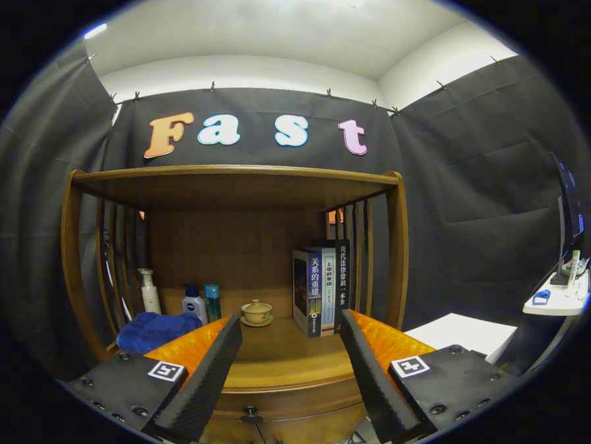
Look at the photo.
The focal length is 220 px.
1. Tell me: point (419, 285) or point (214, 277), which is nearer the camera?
Point (214, 277).
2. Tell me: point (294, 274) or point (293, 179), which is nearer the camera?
Point (293, 179).
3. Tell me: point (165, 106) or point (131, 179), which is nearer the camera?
Point (131, 179).
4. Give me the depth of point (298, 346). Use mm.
416 millimetres.
